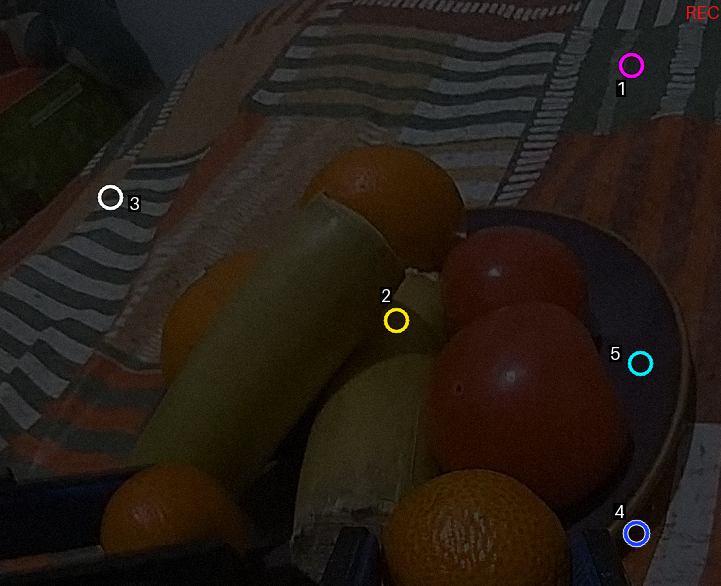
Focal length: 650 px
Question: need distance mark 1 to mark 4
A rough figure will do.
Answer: 280 millimeters.

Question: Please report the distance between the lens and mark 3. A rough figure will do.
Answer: 460 millimeters.

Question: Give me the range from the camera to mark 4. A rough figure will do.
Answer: 141 millimeters.

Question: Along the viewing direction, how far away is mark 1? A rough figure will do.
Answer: 330 millimeters.

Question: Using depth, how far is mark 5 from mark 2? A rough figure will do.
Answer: 71 millimeters.

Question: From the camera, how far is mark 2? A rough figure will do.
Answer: 192 millimeters.

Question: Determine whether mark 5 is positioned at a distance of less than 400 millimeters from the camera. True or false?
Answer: True.

